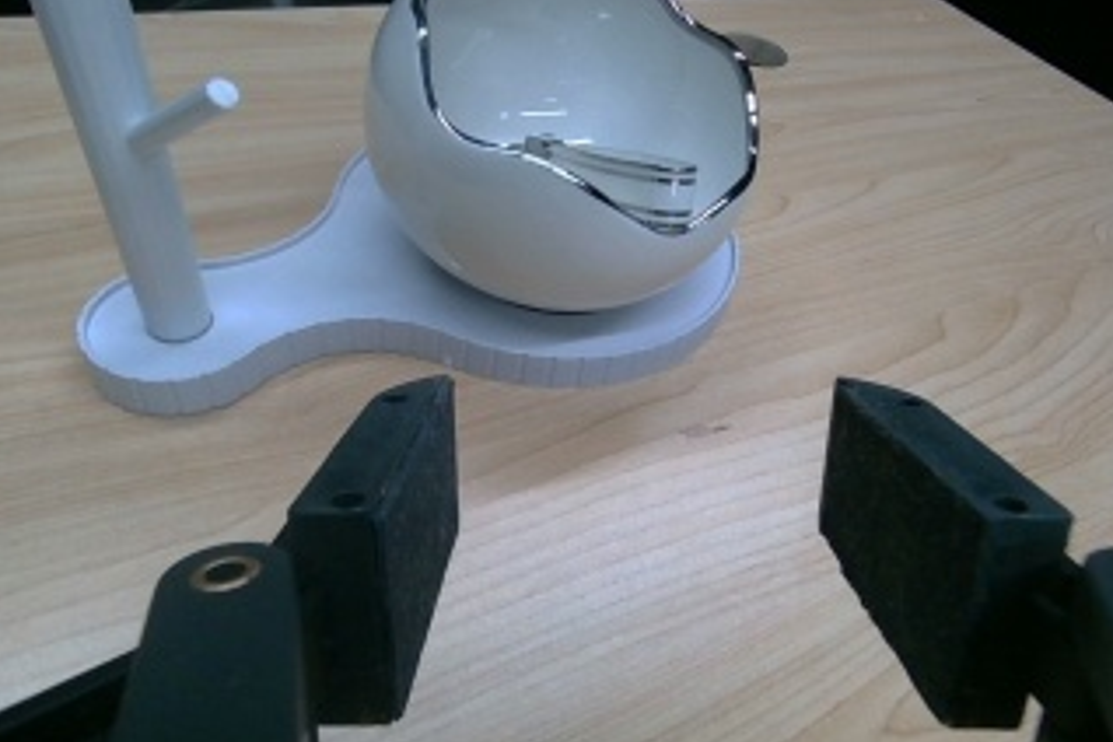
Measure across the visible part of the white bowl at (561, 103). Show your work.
Actual span ≈ 13.2 cm
Edges: (369, 141), (757, 141)
Span in pixels = 757 − 369 = 388 px
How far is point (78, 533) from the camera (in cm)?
20.8
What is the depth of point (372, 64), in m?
0.23
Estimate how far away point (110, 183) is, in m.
0.20
